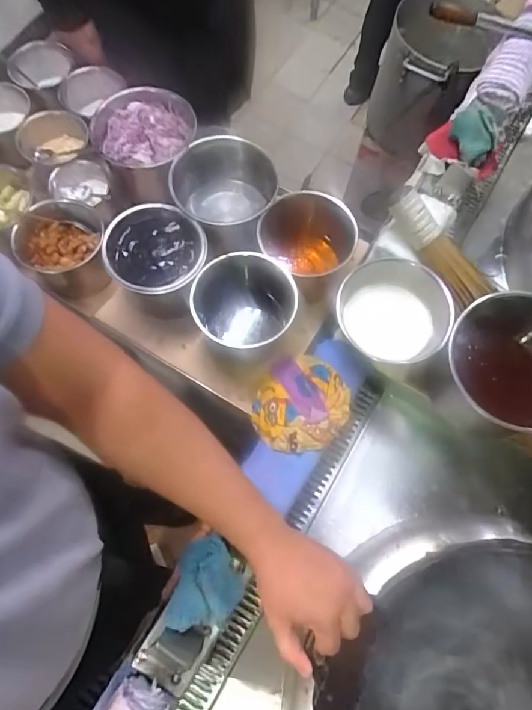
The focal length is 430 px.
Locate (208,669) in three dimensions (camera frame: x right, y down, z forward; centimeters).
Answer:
(-8.3, 45.2, 58.9)

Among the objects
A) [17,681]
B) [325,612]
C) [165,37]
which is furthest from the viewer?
[165,37]

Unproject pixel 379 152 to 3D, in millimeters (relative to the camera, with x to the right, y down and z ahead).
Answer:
(382, -671, 1504)

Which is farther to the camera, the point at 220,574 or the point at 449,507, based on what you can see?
the point at 449,507

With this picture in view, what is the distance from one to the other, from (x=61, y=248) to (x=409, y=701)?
78.6 cm

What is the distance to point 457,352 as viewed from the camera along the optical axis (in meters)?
0.652

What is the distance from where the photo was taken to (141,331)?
2.451ft

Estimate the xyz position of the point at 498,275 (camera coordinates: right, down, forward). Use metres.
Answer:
(0.464, -0.155, 0.873)

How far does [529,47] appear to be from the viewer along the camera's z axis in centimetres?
96.4

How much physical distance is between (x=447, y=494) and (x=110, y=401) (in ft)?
1.829

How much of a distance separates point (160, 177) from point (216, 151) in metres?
0.119

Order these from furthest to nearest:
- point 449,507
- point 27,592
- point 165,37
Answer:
point 165,37, point 449,507, point 27,592

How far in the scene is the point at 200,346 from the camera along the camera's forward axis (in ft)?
2.427

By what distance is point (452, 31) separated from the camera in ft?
4.064

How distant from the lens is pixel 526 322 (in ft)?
1.986

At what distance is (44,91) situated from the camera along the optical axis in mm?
821

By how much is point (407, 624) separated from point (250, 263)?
0.533 m

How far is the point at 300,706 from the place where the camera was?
20.15 inches

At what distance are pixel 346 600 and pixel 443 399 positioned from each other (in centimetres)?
38.0

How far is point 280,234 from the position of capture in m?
0.832

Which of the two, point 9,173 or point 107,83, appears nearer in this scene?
point 9,173

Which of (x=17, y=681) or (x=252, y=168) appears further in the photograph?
(x=252, y=168)

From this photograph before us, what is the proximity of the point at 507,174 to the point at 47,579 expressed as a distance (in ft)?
3.742
